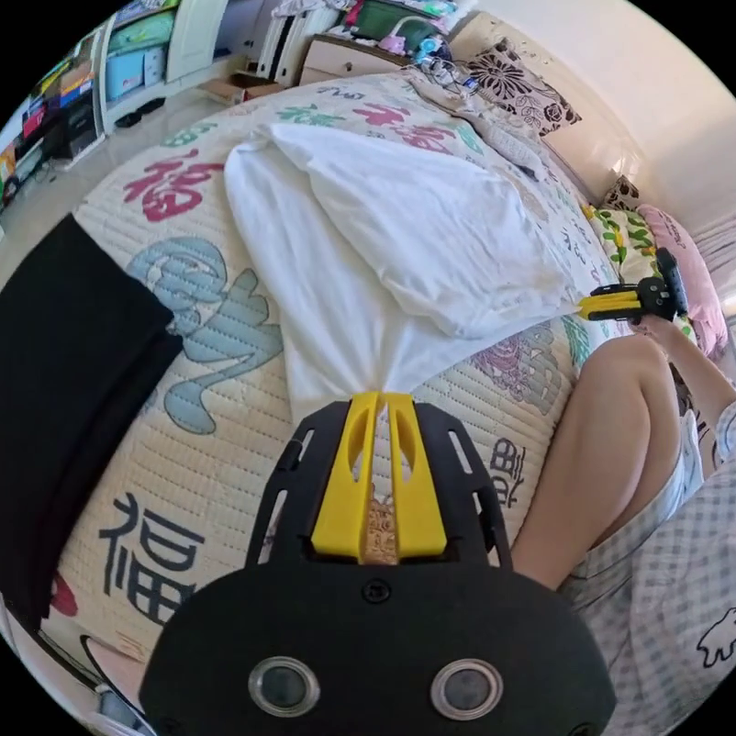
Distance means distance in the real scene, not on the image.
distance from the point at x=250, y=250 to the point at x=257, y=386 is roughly 104 millimetres
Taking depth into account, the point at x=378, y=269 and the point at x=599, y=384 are 266 millimetres apart.
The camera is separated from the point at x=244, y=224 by 176 millimetres.
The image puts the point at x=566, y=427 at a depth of 222 millimetres.
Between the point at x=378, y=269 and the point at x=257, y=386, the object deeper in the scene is the point at x=378, y=269.
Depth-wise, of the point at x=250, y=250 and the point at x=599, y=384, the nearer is the point at x=250, y=250.
